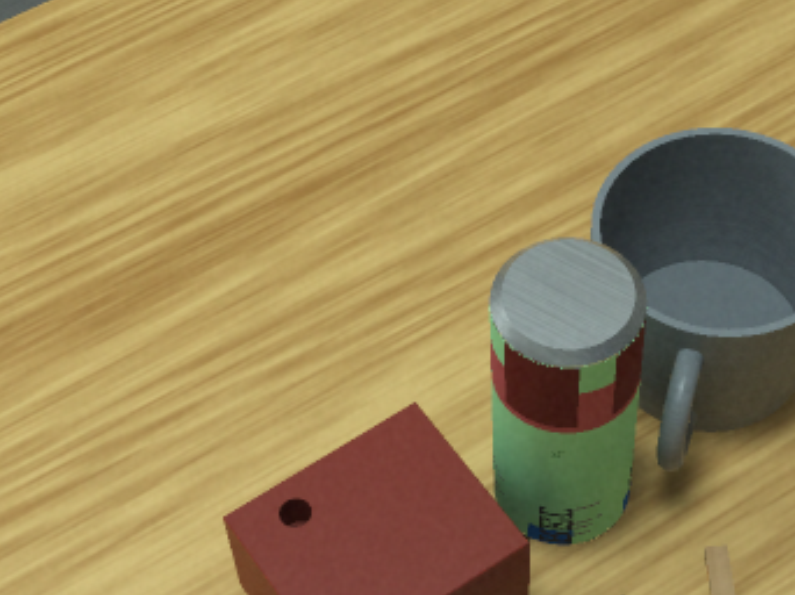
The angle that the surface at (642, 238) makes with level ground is 82°.
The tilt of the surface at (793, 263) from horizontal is 81°.
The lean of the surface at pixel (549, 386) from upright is 0°.
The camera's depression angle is 55°.
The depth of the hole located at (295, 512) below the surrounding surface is 0.017 meters.
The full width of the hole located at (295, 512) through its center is 0.012 meters.
